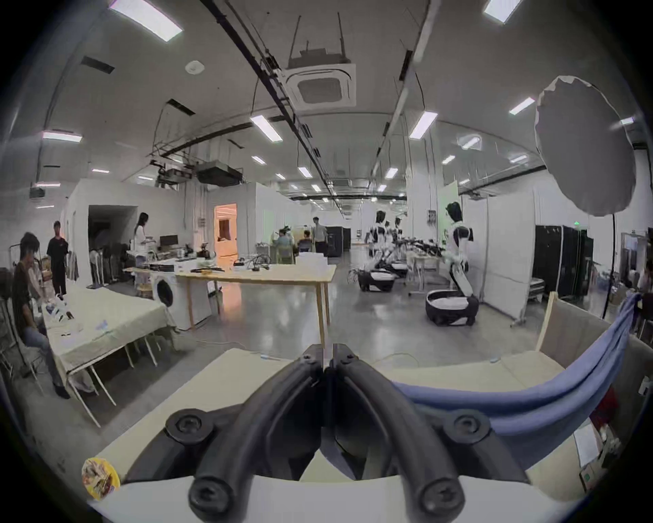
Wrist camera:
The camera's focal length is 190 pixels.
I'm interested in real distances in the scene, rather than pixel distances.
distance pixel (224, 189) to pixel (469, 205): 776 cm
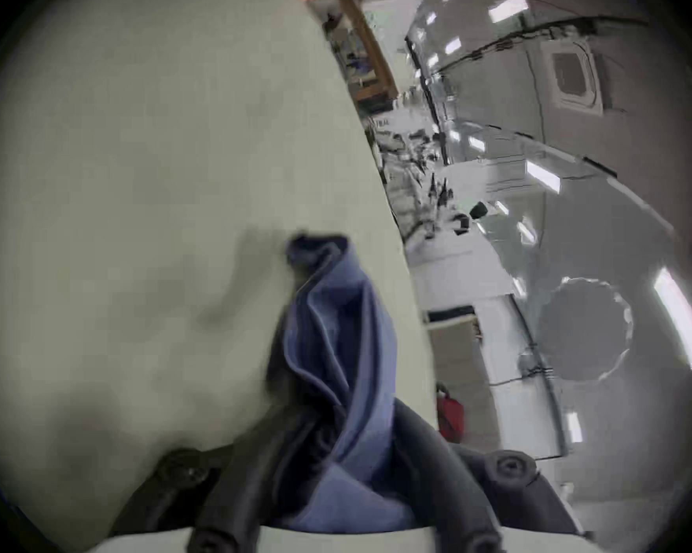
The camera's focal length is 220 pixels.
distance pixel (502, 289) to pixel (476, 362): 221 cm
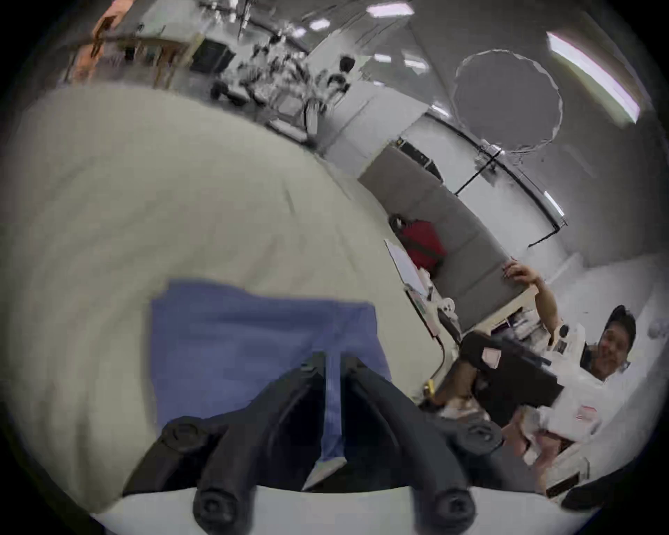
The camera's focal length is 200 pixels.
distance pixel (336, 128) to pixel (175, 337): 380 cm
